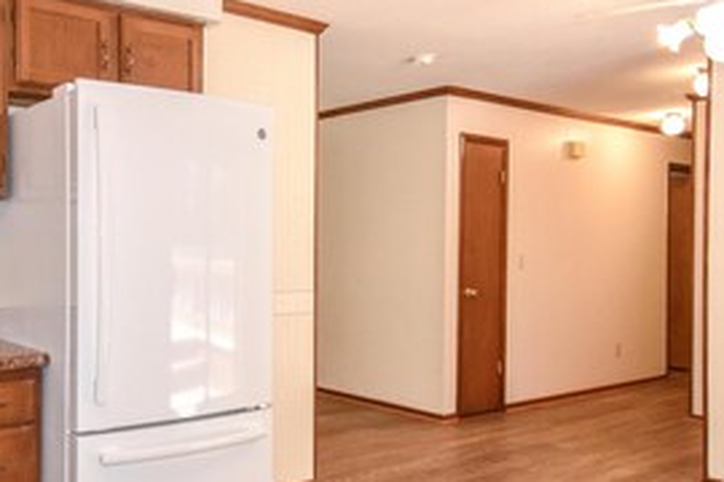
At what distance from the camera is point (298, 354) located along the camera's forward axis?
4.12 m

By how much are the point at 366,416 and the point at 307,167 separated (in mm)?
2463

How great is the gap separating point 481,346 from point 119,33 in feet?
13.0

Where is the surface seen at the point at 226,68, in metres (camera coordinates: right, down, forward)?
(-0.69, -0.86, 3.75)

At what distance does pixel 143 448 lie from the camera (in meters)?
2.37

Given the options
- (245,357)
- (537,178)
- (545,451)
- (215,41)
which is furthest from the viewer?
(537,178)

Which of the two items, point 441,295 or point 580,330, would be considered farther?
point 580,330

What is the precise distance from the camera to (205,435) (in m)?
2.55

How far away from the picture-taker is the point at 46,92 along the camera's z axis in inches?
107

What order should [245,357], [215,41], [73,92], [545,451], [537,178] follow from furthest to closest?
1. [537,178]
2. [545,451]
3. [215,41]
4. [245,357]
5. [73,92]

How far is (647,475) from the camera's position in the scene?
4.79 metres

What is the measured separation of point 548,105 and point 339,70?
2.09 metres

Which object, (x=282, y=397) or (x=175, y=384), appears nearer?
(x=175, y=384)

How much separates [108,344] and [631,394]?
5837 mm

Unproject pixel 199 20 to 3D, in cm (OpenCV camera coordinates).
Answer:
(-70, -94, 320)

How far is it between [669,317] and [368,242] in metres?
3.42

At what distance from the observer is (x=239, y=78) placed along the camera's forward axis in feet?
12.5

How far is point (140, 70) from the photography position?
3.00 m

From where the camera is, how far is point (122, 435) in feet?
7.67

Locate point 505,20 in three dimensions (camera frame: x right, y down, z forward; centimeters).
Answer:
(69, -115, 421)

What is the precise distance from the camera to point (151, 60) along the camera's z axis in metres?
3.05

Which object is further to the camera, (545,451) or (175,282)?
(545,451)

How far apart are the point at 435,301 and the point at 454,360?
449 millimetres
